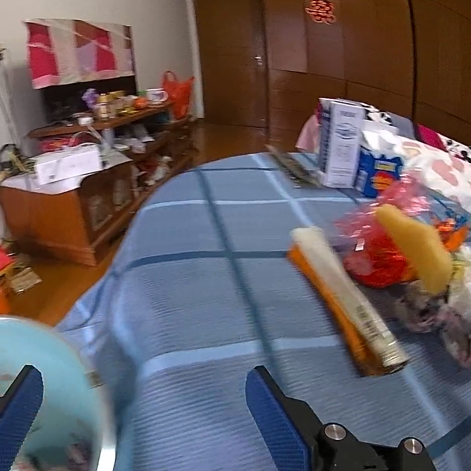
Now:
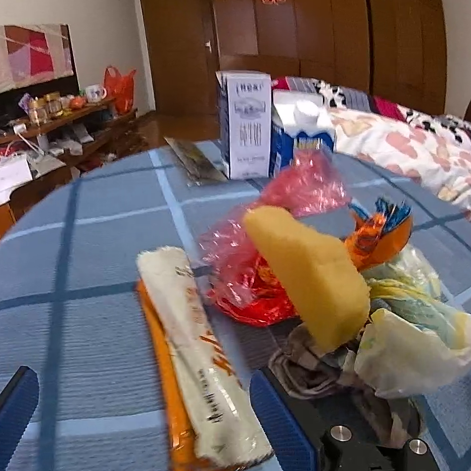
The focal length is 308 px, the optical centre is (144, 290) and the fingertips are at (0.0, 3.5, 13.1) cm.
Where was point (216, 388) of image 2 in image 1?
[371, 318]
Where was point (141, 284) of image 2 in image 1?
[295, 252]
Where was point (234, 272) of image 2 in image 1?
[359, 250]
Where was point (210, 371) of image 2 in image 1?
[367, 307]
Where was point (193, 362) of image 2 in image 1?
[351, 302]
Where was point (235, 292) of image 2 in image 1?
[361, 263]
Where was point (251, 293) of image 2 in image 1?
[371, 265]
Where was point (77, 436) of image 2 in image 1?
[291, 349]
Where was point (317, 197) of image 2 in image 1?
[414, 203]
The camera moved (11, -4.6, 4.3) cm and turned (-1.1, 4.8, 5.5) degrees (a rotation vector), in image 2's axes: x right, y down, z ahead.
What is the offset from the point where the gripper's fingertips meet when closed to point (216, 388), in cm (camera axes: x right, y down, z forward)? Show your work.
Match in image 1: (371, 318)
Lens distortion: too large to triangulate
Estimated depth ≈ 14.1 cm
Right of the camera ≈ 3.5 cm
Down from the camera ≈ 4.8 cm
From the fingertips = (right, down, depth) − fingertips = (3.5, 4.8, 14.1) − (0.0, 3.5, 13.1) = (3.5, 1.3, 1.0) cm
Between the fingers? maybe
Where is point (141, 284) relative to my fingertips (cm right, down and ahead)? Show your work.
Match in image 1: (295, 252)
Lens distortion: too large to triangulate
Estimated depth ≈ 21.8 cm
Right of the camera = (x − centre x) × depth / focal length = (141 − 144) × 21.8 / 308 = -0.2 cm
Down from the camera = (y − centre y) × depth / focal length = (284 − 290) × 21.8 / 308 = -0.4 cm
From the fingertips = (right, down, depth) − fingertips = (-0.2, -0.4, 21.8) − (0.0, 3.5, 13.1) = (-0.2, -3.9, 8.7) cm
Between the fingers? no
